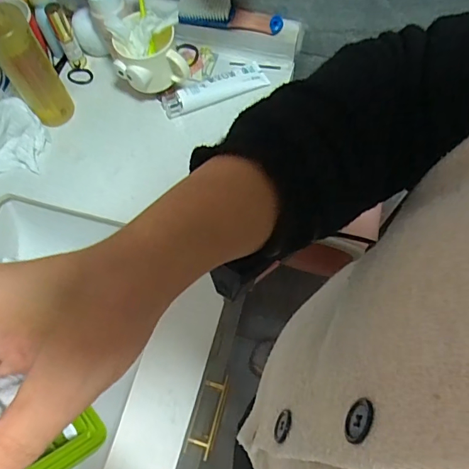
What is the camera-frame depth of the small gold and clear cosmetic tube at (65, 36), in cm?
70.9
